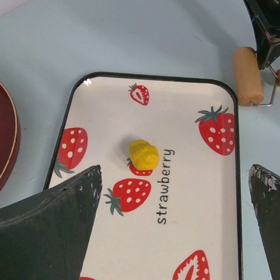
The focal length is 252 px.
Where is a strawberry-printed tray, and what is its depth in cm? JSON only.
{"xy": [202, 193], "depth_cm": 35.1}
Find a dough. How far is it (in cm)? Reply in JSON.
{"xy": [145, 154], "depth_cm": 34.0}
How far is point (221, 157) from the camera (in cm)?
37.4
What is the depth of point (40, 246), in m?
0.084
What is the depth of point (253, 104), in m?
0.407
